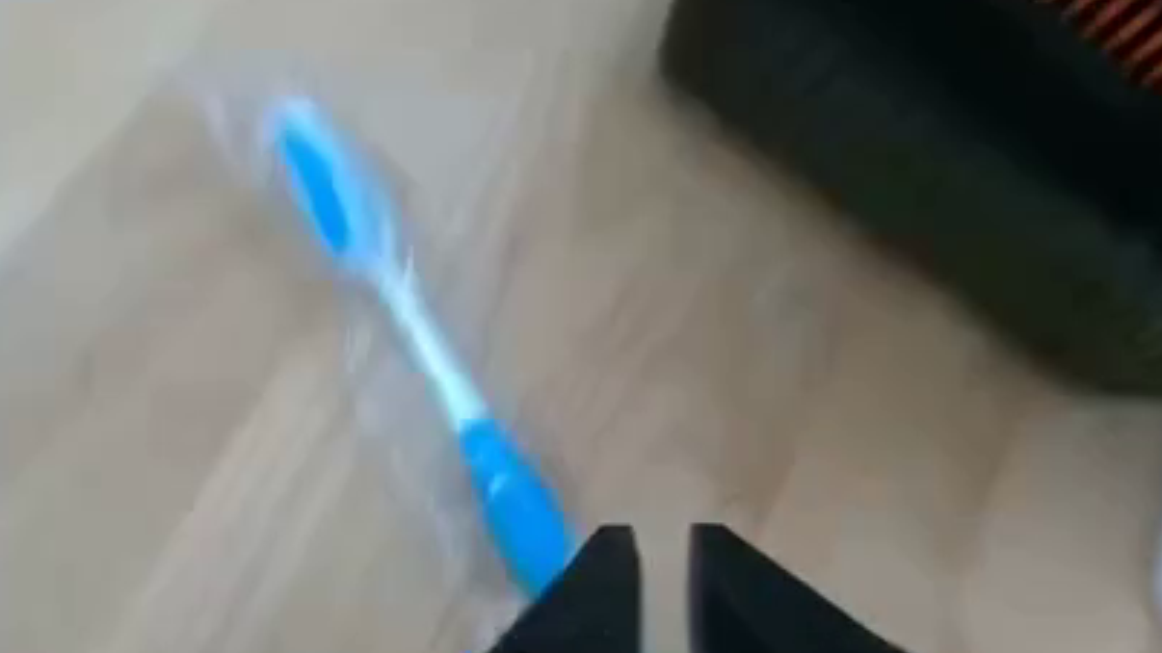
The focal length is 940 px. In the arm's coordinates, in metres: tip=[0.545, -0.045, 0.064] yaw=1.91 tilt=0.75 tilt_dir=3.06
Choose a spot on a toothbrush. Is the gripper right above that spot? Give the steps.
Toothbrush: pixel (342, 197)
Spot straight below the gripper: (503, 607)
Gap right in the image: about -0.034 m
Gap up in the image: about 0.073 m
Image right, in the arm's axes = (cos(yaw), sin(yaw)) = (cos(1.91), sin(1.91)) = (-0.333, 0.943)
Image up, in the arm's axes = (-sin(yaw), cos(yaw)) = (-0.943, -0.333)
Move = gap right * image right + gap up * image up = -0.034 * (-0.333, 0.943) + 0.073 * (-0.943, -0.333) = (-0.058, -0.056) m
New position = tip + move = (0.545, -0.045) + (-0.058, -0.056) = (0.487, -0.101) m
Length of the move = sqrt((-0.058)^2 + (-0.056)^2) = 0.081 m
Lined up (within 0.02 m)? 0.081 >= 0.02, so no
